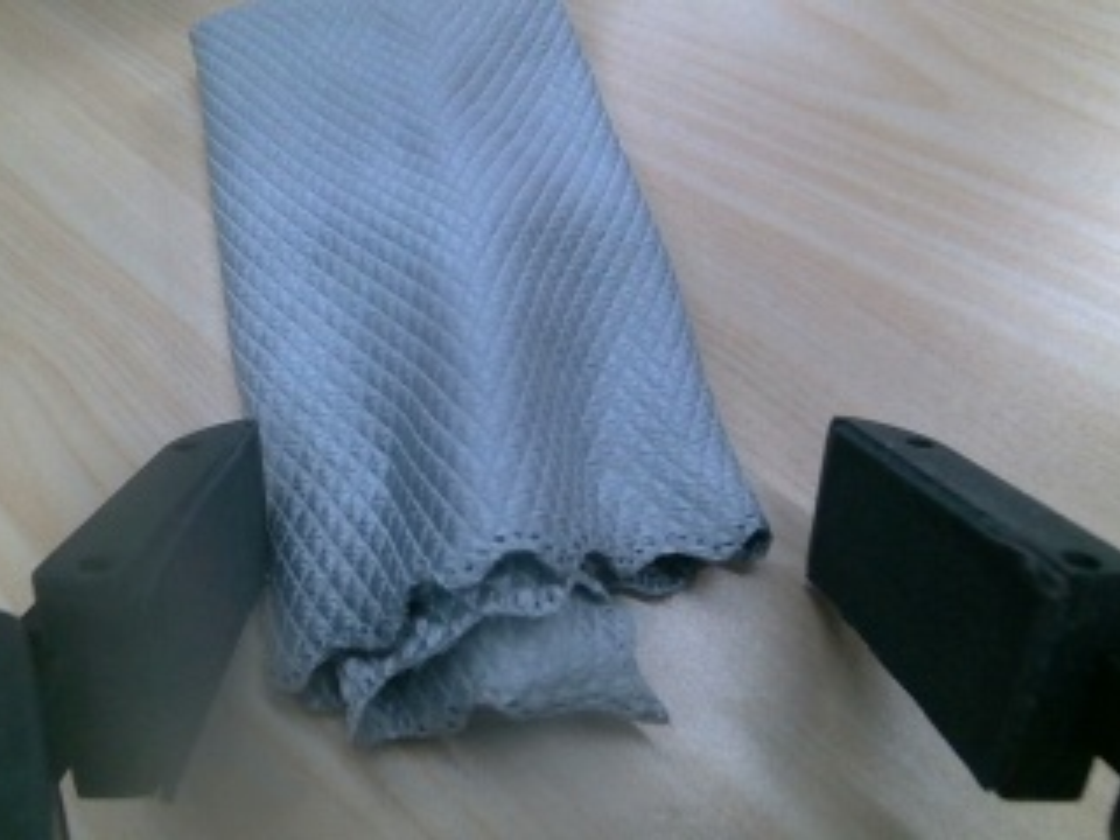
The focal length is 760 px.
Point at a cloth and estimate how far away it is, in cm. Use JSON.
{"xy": [467, 316], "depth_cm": 10.6}
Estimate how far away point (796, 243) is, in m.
0.132
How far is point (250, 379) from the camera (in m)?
0.115
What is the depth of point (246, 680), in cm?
10.0
